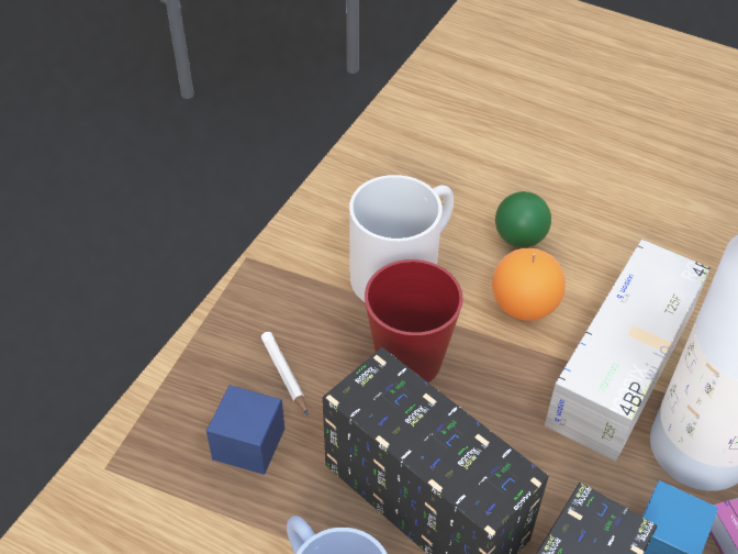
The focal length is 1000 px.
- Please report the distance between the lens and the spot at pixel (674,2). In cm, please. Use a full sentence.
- The spot at pixel (674,2) appears at a camera distance of 249.7 centimeters.
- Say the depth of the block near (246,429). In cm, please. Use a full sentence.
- The block near (246,429) appears at a camera distance of 81.6 centimeters.
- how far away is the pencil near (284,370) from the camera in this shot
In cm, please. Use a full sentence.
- From where the picture was taken, the pencil near (284,370) is about 90.0 centimeters away.
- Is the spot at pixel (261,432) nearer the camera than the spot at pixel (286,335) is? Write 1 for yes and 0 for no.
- 1
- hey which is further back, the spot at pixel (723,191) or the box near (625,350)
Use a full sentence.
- Of the spot at pixel (723,191) and the box near (625,350), the camera is farther from the spot at pixel (723,191).
